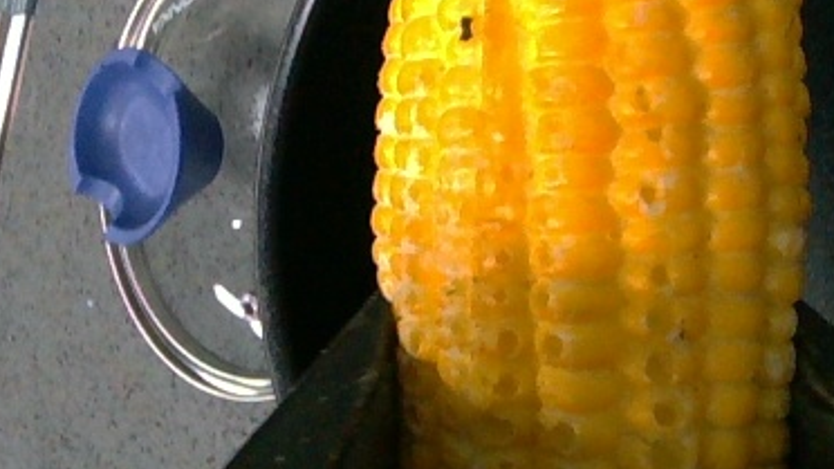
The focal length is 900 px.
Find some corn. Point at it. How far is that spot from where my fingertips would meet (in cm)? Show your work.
Where the fingertips would meet: pixel (557, 305), depth ≈ 10.0 cm
Corn: pixel (588, 216), depth ≈ 8.0 cm
Ahead = object depth - fingertip depth = 8.0 - 10.0 = -2.0 cm
Right of the fingertips ≈ 0.1 cm
Down from the fingertips ≈ -1.3 cm
Total distance = sqrt(ahead^2 + right^2 + down^2) = sqrt((-2.0)^2 + 0.1^2 + (-1.3)^2) = 2.4 cm
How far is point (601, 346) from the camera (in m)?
0.08
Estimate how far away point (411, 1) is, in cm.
9.3
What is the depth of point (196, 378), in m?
0.32
